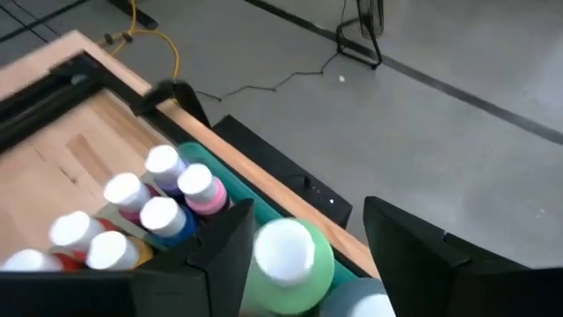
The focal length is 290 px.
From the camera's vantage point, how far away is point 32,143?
385mm

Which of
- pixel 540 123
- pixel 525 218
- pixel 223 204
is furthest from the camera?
pixel 540 123

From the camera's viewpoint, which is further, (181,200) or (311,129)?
(311,129)

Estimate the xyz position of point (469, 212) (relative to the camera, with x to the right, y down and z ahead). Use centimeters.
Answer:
(73.7, 22.0, 114.8)

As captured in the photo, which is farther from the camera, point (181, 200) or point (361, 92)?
point (361, 92)

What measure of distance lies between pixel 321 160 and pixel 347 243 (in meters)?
1.048

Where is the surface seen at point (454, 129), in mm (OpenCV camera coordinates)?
(807, -142, 1372)

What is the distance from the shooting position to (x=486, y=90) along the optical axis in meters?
1.494

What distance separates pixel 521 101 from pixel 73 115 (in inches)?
72.37

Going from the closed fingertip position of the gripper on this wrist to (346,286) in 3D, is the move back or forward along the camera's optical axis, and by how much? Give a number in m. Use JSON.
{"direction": "forward", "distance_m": 0.035}

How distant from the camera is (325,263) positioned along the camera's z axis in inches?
5.86

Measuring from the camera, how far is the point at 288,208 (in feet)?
0.939

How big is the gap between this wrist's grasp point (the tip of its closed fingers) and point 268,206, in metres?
0.168

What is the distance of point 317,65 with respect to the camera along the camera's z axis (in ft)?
5.463

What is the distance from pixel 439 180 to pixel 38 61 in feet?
4.403

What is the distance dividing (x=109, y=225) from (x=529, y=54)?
217.5cm

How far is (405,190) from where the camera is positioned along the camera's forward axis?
1.215m

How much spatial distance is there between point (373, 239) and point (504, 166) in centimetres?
148.0

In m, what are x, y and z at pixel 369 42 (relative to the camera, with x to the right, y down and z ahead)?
(0.493, -0.701, 1.724)

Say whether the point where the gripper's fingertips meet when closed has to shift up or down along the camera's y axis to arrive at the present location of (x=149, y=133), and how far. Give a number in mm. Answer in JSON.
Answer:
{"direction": "up", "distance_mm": 52}

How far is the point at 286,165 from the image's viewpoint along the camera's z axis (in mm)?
757

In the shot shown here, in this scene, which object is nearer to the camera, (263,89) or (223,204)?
(223,204)

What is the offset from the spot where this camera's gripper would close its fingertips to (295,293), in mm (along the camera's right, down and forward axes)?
(-7, 48, 31)

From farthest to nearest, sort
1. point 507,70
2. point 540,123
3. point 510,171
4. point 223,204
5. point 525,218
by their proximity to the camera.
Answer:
point 507,70 → point 540,123 → point 510,171 → point 525,218 → point 223,204

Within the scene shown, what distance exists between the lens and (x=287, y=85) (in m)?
1.592

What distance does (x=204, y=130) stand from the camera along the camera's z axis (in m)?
0.377

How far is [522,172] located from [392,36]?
1.049 metres
